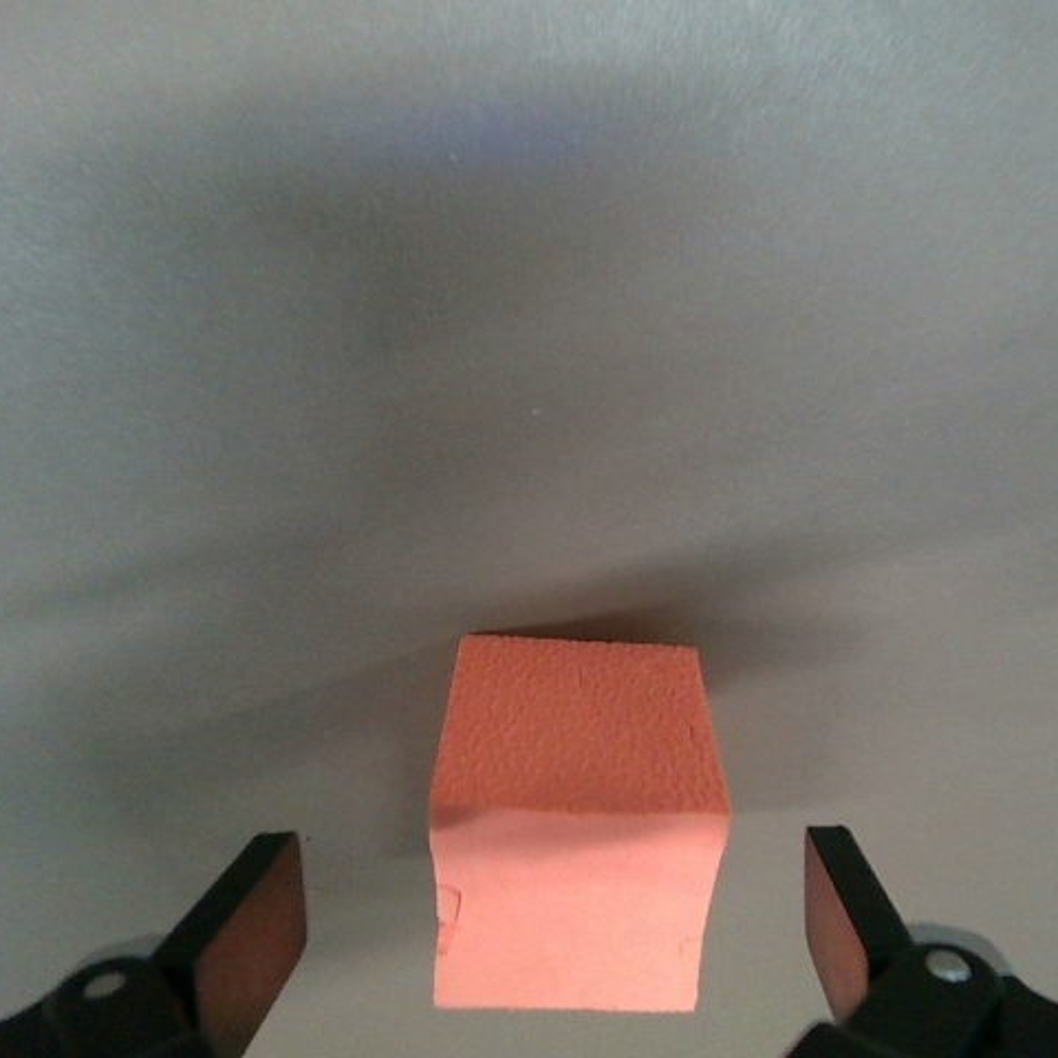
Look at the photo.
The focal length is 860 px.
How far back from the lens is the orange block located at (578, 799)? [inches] Maybe 6 in.
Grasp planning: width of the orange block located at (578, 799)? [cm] Roughly 5 cm.
